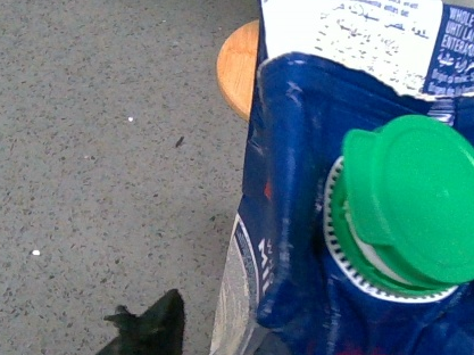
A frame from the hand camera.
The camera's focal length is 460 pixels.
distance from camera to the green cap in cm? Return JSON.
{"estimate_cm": 7}

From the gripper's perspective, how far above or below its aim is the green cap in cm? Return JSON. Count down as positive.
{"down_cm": -3}

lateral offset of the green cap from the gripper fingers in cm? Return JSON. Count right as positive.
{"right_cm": 1}

